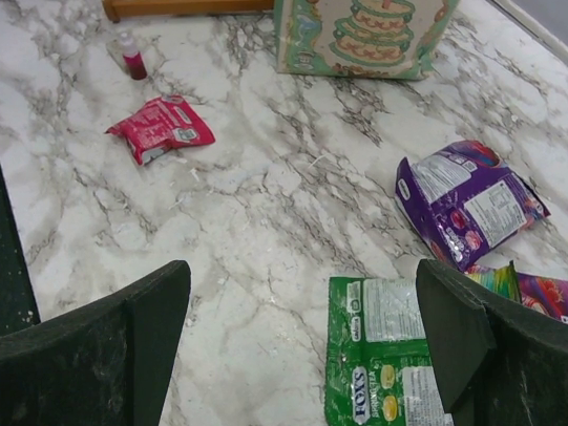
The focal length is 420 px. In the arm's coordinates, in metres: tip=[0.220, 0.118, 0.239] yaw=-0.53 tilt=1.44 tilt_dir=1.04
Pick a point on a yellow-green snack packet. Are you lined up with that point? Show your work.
Yellow-green snack packet: pixel (381, 392)
Going straight down, the gripper lands at: (293, 384)
Offset right in the picture ≈ 0.070 m
Offset up in the picture ≈ -0.009 m
Picture right, in the arm's axes = (cos(yaw), sin(yaw)) = (cos(-0.53), sin(-0.53)) = (0.863, -0.506)
Picture up, in the arm's axes = (-sin(yaw), cos(yaw)) = (0.506, 0.863)
Move = offset right · picture right + offset up · picture up = 0.070 · (0.863, -0.506) + (-0.009) · (0.506, 0.863) = (0.056, -0.043) m
Target = tip + move = (0.220, 0.118) + (0.056, -0.043) = (0.276, 0.075) m
Length of the move = √(0.056² + (-0.043)²) = 0.071 m
Lined up (within 0.02 m)? 0.071 ≥ 0.02, so no
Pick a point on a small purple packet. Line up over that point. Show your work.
Small purple packet: pixel (461, 197)
Going straight down, the gripper lands at: (293, 384)
Offset right in the picture ≈ 0.157 m
Offset up in the picture ≈ 0.160 m
Picture right, in the arm's axes = (cos(yaw), sin(yaw)) = (cos(-0.53), sin(-0.53)) = (0.863, -0.506)
Picture up, in the arm's axes = (-sin(yaw), cos(yaw)) = (0.506, 0.863)
Move = offset right · picture right + offset up · picture up = 0.157 · (0.863, -0.506) + 0.160 · (0.506, 0.863) = (0.216, 0.059) m
Target = tip + move = (0.220, 0.118) + (0.216, 0.059) = (0.436, 0.177) m
Length of the move = √(0.216² + 0.059²) = 0.224 m
Lined up before the move (within 0.02 m)? 0.224 ≥ 0.02, so no
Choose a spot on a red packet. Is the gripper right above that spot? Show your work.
Red packet: pixel (165, 125)
Going straight down, the gripper lands at: (293, 384)
Offset right in the picture ≈ -0.147 m
Offset up in the picture ≈ 0.263 m
Picture right, in the arm's axes = (cos(yaw), sin(yaw)) = (cos(-0.53), sin(-0.53)) = (0.863, -0.506)
Picture up, in the arm's axes = (-sin(yaw), cos(yaw)) = (0.506, 0.863)
Move = offset right · picture right + offset up · picture up = -0.147 · (0.863, -0.506) + 0.263 · (0.506, 0.863) = (0.006, 0.301) m
Target = tip + move = (0.220, 0.118) + (0.006, 0.301) = (0.226, 0.419) m
Length of the move = √(0.006² + 0.301²) = 0.301 m
Lined up (within 0.02 m)? 0.301 ≥ 0.02, so no
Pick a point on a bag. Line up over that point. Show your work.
Bag: pixel (352, 19)
Going straight down, the gripper lands at: (293, 384)
Offset right in the picture ≈ 0.053 m
Offset up in the picture ≈ 0.353 m
Picture right, in the arm's axes = (cos(yaw), sin(yaw)) = (cos(-0.53), sin(-0.53)) = (0.863, -0.506)
Picture up, in the arm's axes = (-sin(yaw), cos(yaw)) = (0.506, 0.863)
Move = offset right · picture right + offset up · picture up = 0.053 · (0.863, -0.506) + 0.353 · (0.506, 0.863) = (0.224, 0.278) m
Target = tip + move = (0.220, 0.118) + (0.224, 0.278) = (0.444, 0.396) m
Length of the move = √(0.224² + 0.278²) = 0.357 m
Lined up before the move (within 0.02 m)? 0.357 ≥ 0.02, so no
